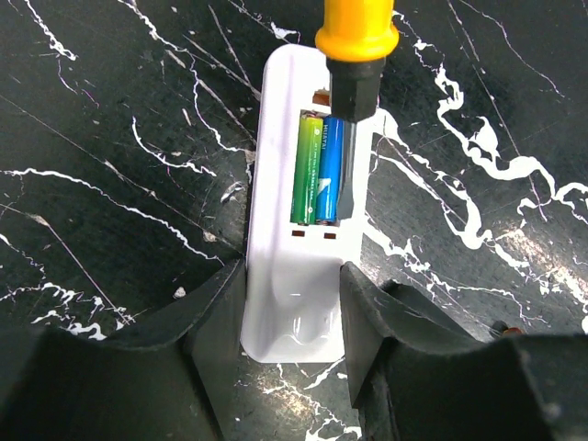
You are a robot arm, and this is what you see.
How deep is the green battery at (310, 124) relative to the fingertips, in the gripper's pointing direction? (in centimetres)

4.1

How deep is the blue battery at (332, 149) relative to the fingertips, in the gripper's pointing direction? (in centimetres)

3.5

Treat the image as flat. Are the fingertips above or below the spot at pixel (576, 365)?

above

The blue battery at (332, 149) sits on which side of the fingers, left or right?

right

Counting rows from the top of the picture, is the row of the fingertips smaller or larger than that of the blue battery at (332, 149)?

larger

